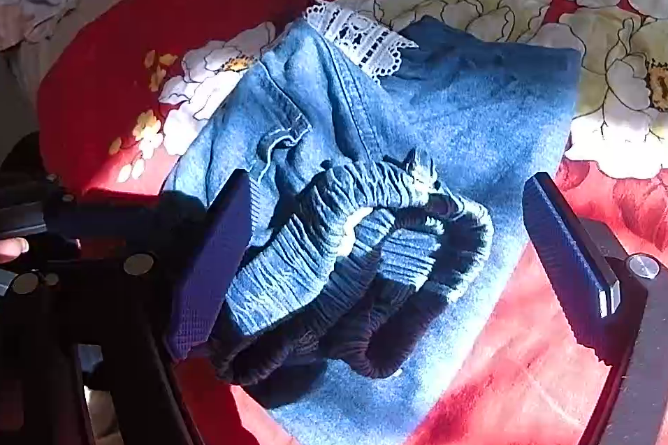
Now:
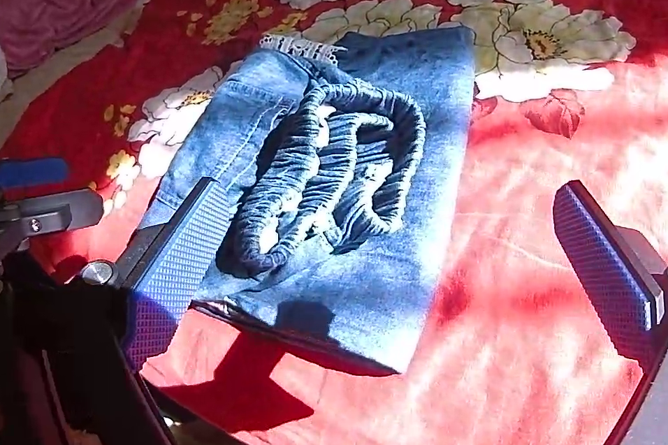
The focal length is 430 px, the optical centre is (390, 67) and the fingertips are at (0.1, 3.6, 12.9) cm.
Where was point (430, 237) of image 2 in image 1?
[444, 352]
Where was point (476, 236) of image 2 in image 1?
[502, 355]
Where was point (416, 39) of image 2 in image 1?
[507, 57]
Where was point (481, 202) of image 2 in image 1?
[523, 312]
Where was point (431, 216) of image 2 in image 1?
[456, 327]
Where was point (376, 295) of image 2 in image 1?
[358, 403]
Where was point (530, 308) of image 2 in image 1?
out of view
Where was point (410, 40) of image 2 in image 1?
[498, 56]
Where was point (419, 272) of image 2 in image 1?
[416, 392]
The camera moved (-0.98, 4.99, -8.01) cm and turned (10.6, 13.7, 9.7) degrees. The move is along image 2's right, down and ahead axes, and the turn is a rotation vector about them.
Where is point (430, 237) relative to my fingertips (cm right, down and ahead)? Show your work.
Same point in image 1: (444, 352)
Lens distortion: too large to triangulate
Depth ≈ 20.5 cm
Right of the camera ≈ 2.0 cm
Down from the camera ≈ 8.6 cm
From the fingertips = (right, down, depth) - fingertips = (2.0, 8.6, 20.5) - (0.1, 3.6, 12.9) = (1.9, 5.0, 7.6) cm
Between the fingers? no
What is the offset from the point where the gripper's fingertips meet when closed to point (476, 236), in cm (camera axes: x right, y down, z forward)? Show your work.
Same point in image 1: (502, 355)
Lens distortion: too large to triangulate
Depth ≈ 21.0 cm
Right of the camera ≈ 4.6 cm
Down from the camera ≈ 8.9 cm
From the fingertips = (right, down, depth) - fingertips = (4.6, 8.9, 21.0) - (0.1, 3.6, 12.9) = (4.5, 5.3, 8.1) cm
Between the fingers? no
